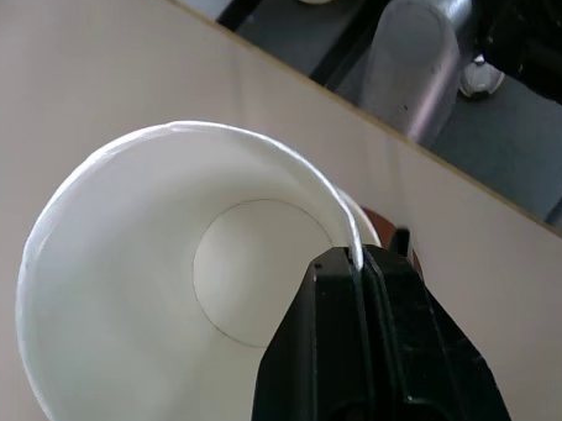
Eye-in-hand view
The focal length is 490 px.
If I'm looking through this camera, how far away is point 364,327? No need to be exact. Reply in plain English.
Answer:
The camera's distance to point 364,327 comes out to 7 cm.
If I'm looking through this camera, how far away is point 500,206? No need to be exact. Reply in plain English.
Answer:
The camera's distance to point 500,206 comes out to 27 cm.
If I'm looking through this camera, how far away is point 146,410? No need to be exact. Reply in plain English.
Answer:
The camera's distance to point 146,410 comes out to 12 cm.
If I'm looking through this camera, how far away is point 346,6? No need to be exact. Reply in plain English.
Answer:
The camera's distance to point 346,6 comes out to 107 cm.
If I'm looking through this camera, how far away is point 116,282? No need to be exact. Reply in plain English.
Answer:
The camera's distance to point 116,282 comes out to 13 cm.
If I'm looking through this camera, how far away is point 36,380? No need to be exact. Reply in plain English.
Answer:
The camera's distance to point 36,380 comes out to 10 cm.
What is the distance between the camera and point 431,3? No need to be exact. Reply in plain English.
Answer:
Point 431,3 lies at roughly 43 cm from the camera.
How far is point 431,3 located from point 116,282? No need to be exact. Reply in plain English.
Answer:
The distance from point 431,3 to point 116,282 is 41 cm.
